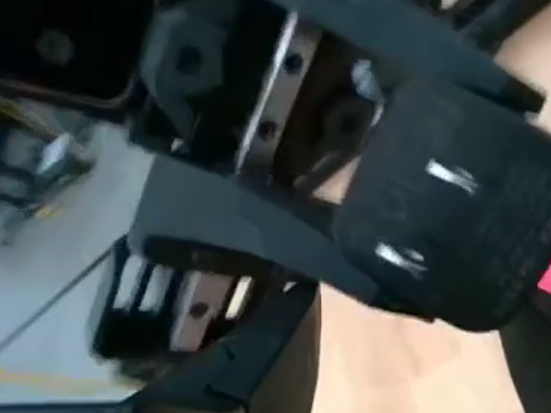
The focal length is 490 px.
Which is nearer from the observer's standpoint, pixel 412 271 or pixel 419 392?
pixel 412 271

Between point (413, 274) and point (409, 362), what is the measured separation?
0.974 ft

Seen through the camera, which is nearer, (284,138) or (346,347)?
(284,138)

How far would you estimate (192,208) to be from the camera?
12.3 centimetres

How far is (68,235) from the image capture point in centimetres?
392.8

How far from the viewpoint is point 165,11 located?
140 mm

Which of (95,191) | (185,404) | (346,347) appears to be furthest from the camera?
(95,191)

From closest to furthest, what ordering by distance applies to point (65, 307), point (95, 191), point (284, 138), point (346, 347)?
point (284, 138) < point (346, 347) < point (65, 307) < point (95, 191)

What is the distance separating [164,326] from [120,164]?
151.20 inches

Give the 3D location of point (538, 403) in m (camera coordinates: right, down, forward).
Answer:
(0.046, 0.035, 0.079)

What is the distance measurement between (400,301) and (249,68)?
87 mm

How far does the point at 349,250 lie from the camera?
78 millimetres

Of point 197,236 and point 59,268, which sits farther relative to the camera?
point 59,268

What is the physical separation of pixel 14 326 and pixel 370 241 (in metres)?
4.196

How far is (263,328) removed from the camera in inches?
3.19

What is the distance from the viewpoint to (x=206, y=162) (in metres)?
0.144

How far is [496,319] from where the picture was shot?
70 mm

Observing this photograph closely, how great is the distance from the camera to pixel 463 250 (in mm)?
66

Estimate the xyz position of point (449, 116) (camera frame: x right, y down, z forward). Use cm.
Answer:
(2.5, -1.3, 6.8)

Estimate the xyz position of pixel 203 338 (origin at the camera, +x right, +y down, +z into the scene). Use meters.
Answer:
(-0.023, 0.043, 0.164)

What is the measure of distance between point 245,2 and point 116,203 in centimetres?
356.5

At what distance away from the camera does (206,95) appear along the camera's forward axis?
5.48 inches
